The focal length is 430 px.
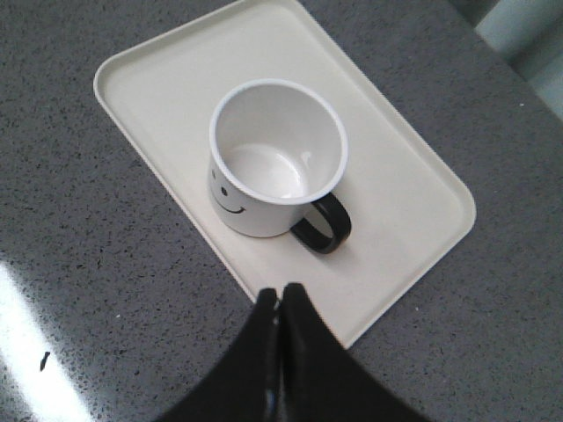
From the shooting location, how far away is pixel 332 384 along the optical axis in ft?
0.229

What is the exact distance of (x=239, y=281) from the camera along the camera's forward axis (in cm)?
32.5

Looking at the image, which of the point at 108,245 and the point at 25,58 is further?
the point at 25,58

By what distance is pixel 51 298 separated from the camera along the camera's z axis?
0.302 meters

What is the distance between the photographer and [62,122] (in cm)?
35.3

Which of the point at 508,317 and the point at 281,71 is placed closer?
the point at 508,317

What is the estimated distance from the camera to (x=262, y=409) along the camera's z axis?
63 millimetres

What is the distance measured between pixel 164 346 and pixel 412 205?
0.777ft

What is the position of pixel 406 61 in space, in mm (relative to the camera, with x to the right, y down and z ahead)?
(135, -147, 458)

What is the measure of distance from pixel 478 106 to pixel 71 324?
42.3 cm

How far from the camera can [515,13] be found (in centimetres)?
46.1

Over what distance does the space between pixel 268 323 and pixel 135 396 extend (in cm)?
24.3

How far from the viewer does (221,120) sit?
285mm

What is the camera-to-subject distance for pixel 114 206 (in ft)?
1.099

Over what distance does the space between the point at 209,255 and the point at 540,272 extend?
0.295 m

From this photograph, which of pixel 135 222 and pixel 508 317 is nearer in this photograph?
pixel 135 222

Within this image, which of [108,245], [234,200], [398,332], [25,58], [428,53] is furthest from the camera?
[428,53]

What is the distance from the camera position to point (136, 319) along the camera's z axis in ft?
1.010

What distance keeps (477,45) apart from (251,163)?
0.311 metres

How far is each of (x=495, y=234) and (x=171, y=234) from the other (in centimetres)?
28.8

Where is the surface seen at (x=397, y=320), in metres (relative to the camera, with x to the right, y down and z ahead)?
(0.095, 0.096, 0.347)

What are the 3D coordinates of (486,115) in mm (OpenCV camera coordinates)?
(214, -88, 452)

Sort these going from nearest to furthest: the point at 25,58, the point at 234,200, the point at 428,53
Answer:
the point at 234,200 → the point at 25,58 → the point at 428,53
